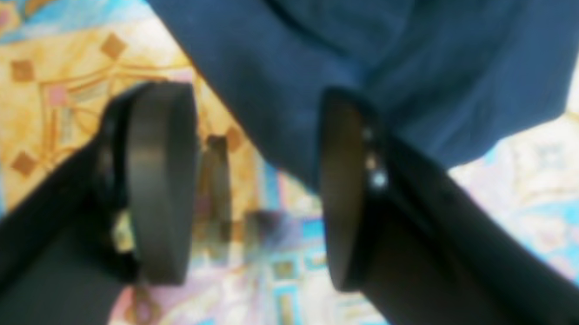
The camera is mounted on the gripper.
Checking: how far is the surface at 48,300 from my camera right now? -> The depth is 2.7 inches.
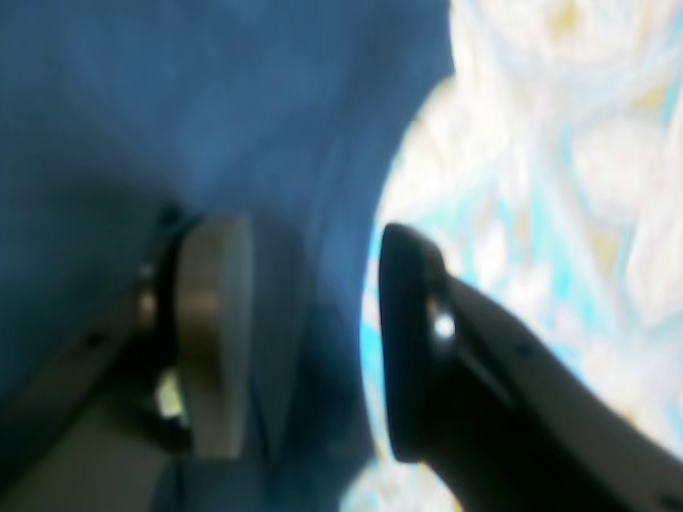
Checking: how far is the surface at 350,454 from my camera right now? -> The depth is 7.4 inches.
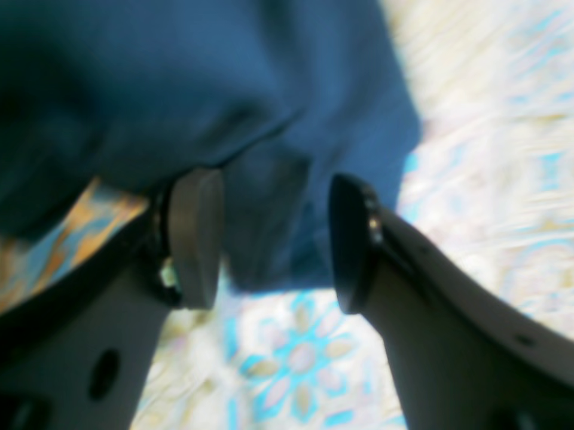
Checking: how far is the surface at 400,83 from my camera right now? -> The depth is 7.8 inches.
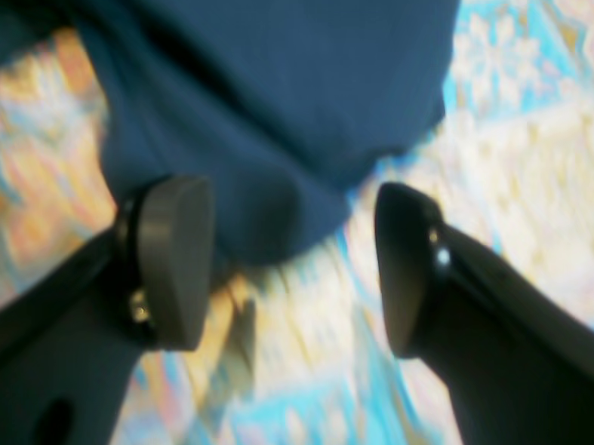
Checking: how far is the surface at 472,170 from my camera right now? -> The depth is 9.3 inches.
